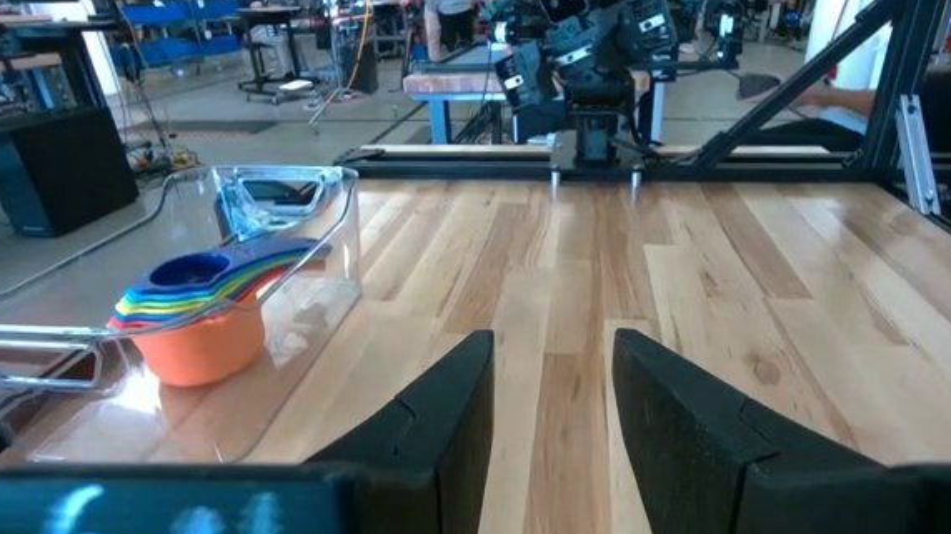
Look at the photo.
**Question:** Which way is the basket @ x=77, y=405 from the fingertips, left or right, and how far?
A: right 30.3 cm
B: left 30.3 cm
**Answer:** B: left 30.3 cm

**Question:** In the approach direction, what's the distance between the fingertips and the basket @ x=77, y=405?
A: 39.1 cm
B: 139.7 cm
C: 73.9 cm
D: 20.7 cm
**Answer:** D: 20.7 cm

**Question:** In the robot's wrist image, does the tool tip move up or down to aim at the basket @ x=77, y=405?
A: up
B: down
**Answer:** B: down

